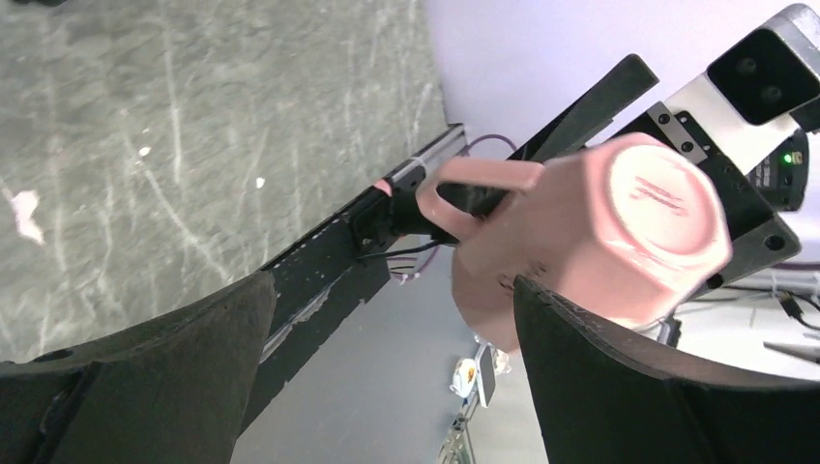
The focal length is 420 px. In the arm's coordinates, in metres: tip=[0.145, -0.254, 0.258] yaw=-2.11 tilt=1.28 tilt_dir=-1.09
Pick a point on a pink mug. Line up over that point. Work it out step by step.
Pink mug: pixel (604, 226)
Spot straight below the gripper: (74, 269)
Error right in the picture ≈ 0.026 m
Error up in the picture ≈ 0.021 m
Picture right, in the arm's axes = (cos(yaw), sin(yaw)) = (cos(-2.11), sin(-2.11)) = (-0.513, -0.858)
Picture up, in the arm's axes = (-sin(yaw), cos(yaw)) = (0.858, -0.513)
Move = error right × picture right + error up × picture up = 0.026 × (-0.513, -0.858) + 0.021 × (0.858, -0.513) = (0.005, -0.033) m
Goal = tip + move = (0.145, -0.254) + (0.005, -0.033) = (0.150, -0.287) m
Length of the move = √(0.005² + (-0.033)²) = 0.033 m
Lined up already (within 0.02 m)? 0.033 ≥ 0.02, so no
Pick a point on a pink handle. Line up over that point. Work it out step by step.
Pink handle: pixel (513, 176)
Spot straight below the gripper: (74, 269)
Error right in the picture ≈ 0.041 m
Error up in the picture ≈ 0.044 m
Picture right, in the arm's axes = (cos(yaw), sin(yaw)) = (cos(-2.11), sin(-2.11)) = (-0.513, -0.858)
Picture up, in the arm's axes = (-sin(yaw), cos(yaw)) = (0.858, -0.513)
Move = error right × picture right + error up × picture up = 0.041 × (-0.513, -0.858) + 0.044 × (0.858, -0.513) = (0.017, -0.058) m
Goal = tip + move = (0.145, -0.254) + (0.017, -0.058) = (0.162, -0.312) m
Length of the move = √(0.017² + (-0.058)²) = 0.060 m
Lined up already (within 0.02 m)? 0.060 ≥ 0.02, so no
